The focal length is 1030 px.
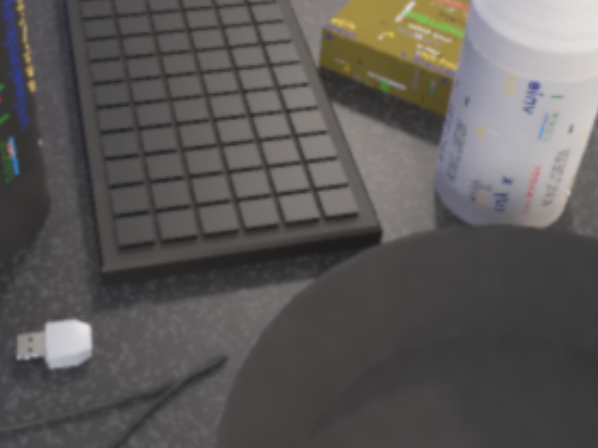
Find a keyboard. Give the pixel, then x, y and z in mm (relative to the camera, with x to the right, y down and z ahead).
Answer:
[198, 98], at (-52, -64, 526)

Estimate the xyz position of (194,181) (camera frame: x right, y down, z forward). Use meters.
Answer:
(-0.049, -0.020, 0.486)

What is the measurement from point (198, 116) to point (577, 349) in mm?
213

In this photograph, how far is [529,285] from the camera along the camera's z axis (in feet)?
1.465

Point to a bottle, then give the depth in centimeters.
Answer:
(531, 68), 42.5 centimeters

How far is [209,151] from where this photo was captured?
50.1cm

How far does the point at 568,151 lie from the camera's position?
46.5 cm

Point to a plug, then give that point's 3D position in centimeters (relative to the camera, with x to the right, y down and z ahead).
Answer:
(57, 344), at (-9.9, 4.9, 43.0)

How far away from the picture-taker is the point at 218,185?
1.591 ft

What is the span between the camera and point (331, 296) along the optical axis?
418mm

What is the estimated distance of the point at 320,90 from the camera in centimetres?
54.2

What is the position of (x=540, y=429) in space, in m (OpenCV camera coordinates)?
(0.097, 0.082, 0.422)

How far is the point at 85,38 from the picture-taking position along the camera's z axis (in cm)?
55.9

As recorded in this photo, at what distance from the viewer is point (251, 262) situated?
0.472 m
